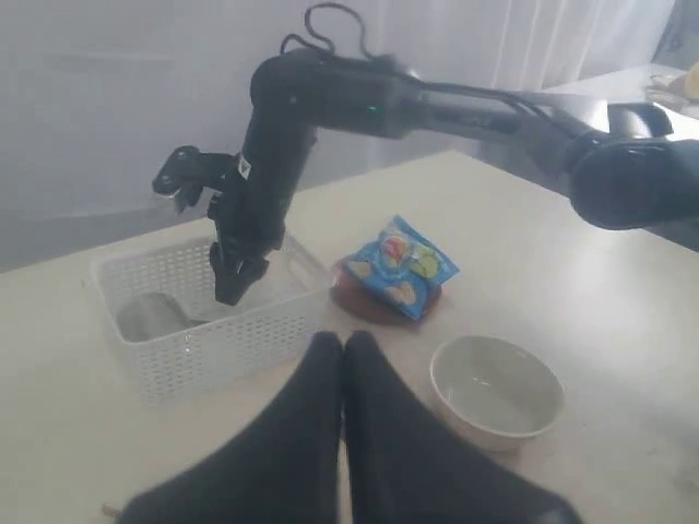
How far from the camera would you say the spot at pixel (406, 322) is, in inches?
Close to 26.5 inches.
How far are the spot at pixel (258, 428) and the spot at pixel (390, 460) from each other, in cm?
Close to 2.0 centimetres.
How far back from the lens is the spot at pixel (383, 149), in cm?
145.8 centimetres from the camera.
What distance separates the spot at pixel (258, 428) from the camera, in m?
Roughly 0.076 metres from the viewpoint.
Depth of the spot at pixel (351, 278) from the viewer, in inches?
Roughly 28.0 inches from the viewpoint.
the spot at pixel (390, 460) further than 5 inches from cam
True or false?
false
